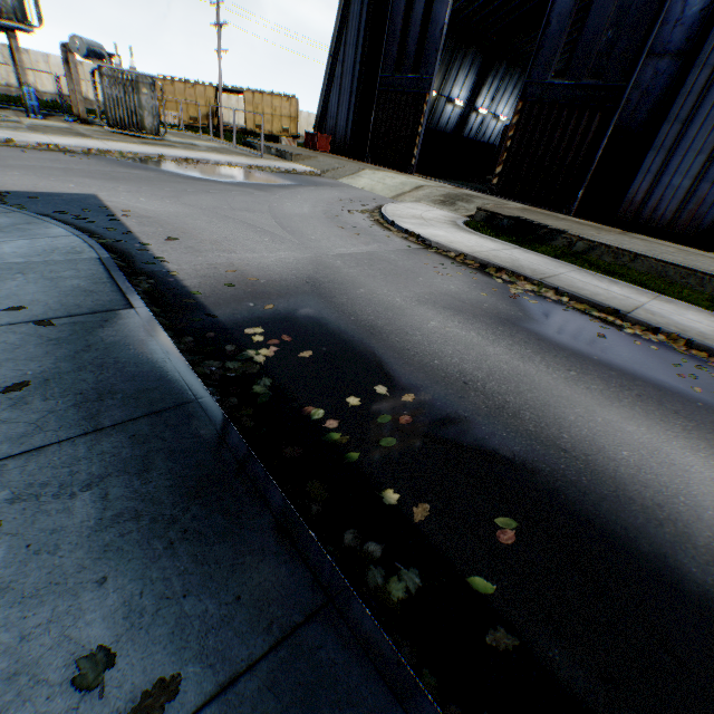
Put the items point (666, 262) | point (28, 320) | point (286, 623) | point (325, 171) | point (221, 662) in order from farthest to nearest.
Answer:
1. point (325, 171)
2. point (666, 262)
3. point (28, 320)
4. point (286, 623)
5. point (221, 662)

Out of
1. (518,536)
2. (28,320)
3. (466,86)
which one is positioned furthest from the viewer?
(466,86)

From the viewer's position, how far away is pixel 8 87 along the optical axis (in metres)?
30.2

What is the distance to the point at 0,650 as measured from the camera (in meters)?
1.50

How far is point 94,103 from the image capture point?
3394 cm

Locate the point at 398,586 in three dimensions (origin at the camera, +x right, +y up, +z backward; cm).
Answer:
(25, -139, -217)

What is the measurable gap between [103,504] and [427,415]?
2.70 metres

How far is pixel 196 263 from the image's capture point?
604cm

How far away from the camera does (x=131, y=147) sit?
15586 mm

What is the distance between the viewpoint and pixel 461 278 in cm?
789

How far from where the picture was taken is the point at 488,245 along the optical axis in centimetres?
1038

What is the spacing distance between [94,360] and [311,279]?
3.77m

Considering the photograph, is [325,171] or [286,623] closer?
[286,623]

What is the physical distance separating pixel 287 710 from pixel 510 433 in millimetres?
2885

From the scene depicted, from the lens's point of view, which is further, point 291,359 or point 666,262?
point 666,262

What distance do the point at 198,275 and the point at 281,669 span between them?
17.5 ft

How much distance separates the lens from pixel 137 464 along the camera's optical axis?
2.36 meters

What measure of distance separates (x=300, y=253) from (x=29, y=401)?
5.55 m

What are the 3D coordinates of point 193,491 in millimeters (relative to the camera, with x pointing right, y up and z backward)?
(-1037, -853, -2266)

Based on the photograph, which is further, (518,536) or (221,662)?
(518,536)

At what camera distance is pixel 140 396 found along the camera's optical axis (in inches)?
114

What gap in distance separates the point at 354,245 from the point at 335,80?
25042mm

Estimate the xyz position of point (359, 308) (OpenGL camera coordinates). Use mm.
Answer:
(44, 761, -5598)
